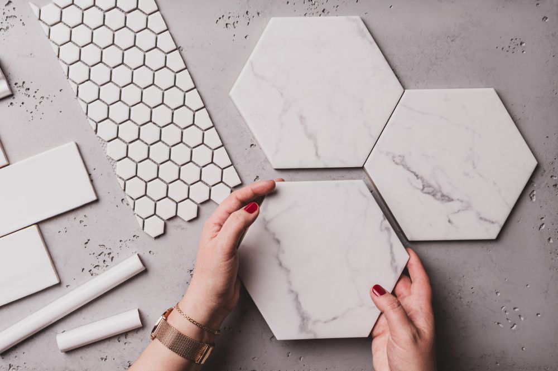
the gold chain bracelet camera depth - 17.5 inches
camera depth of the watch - 17.3 inches
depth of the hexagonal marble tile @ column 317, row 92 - 18.9 inches
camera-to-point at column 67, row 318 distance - 18.9 inches
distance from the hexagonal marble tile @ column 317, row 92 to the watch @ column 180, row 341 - 12.5 inches
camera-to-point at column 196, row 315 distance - 17.5 inches
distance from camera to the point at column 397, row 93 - 19.1 inches
